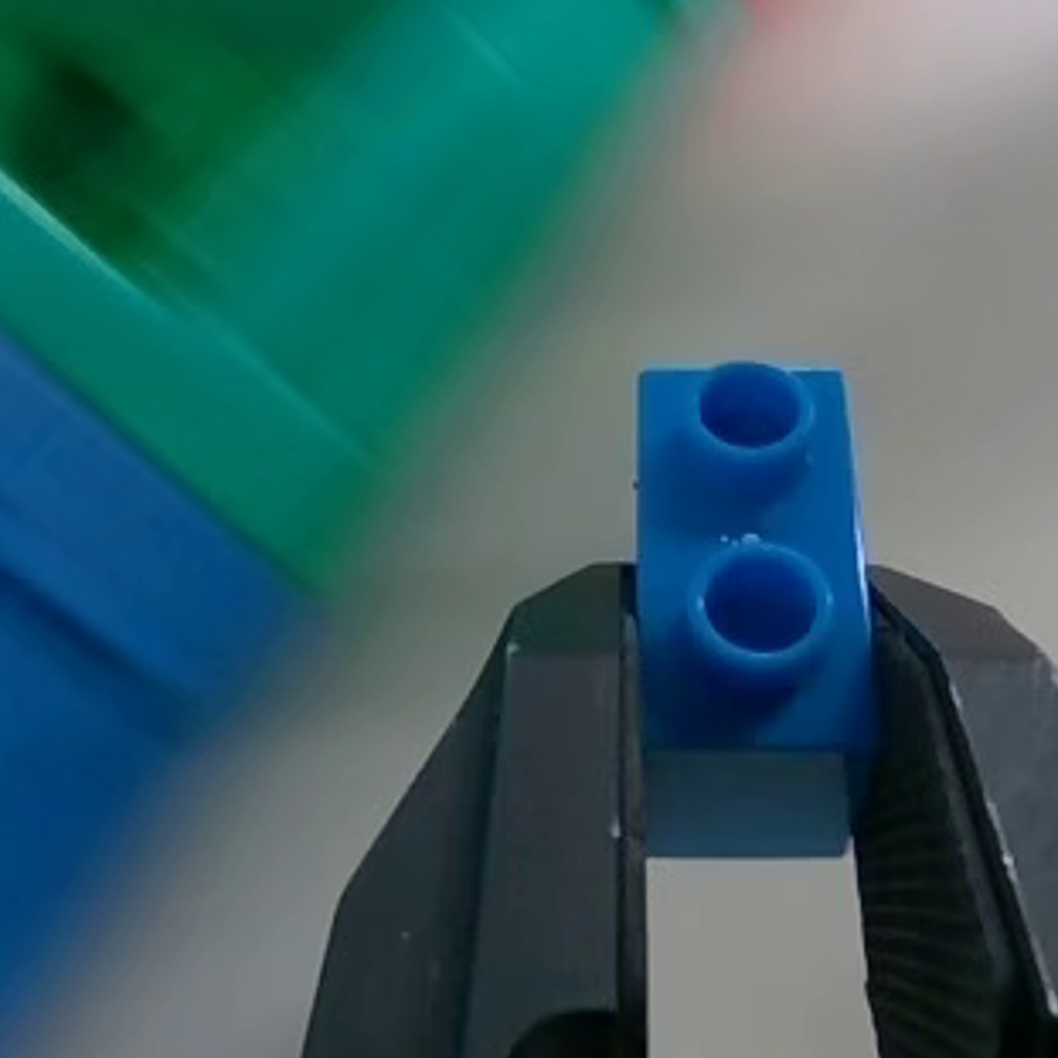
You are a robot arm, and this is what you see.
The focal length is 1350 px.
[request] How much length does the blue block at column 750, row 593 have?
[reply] It's 1.4 in long.
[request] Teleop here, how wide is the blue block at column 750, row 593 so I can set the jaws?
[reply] About 0.6 in across.
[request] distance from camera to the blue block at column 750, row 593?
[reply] The depth is 3.4 in.
